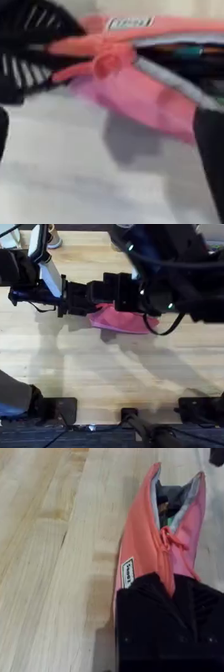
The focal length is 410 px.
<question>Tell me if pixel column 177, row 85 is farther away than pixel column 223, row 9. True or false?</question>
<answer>false</answer>
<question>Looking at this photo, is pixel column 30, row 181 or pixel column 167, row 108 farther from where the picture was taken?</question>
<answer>pixel column 30, row 181</answer>
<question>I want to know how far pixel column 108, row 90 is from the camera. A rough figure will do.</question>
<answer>301 mm</answer>
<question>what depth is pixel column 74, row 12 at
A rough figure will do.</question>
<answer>381 mm</answer>
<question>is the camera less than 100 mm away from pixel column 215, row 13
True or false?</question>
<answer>false</answer>
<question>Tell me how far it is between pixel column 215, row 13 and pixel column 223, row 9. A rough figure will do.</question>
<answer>7 mm</answer>
